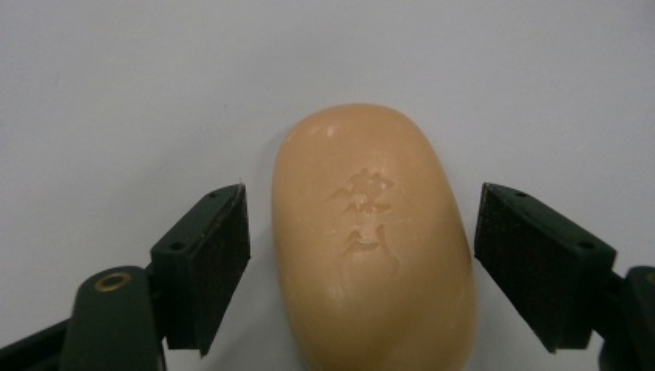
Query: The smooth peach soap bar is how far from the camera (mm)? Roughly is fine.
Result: 94
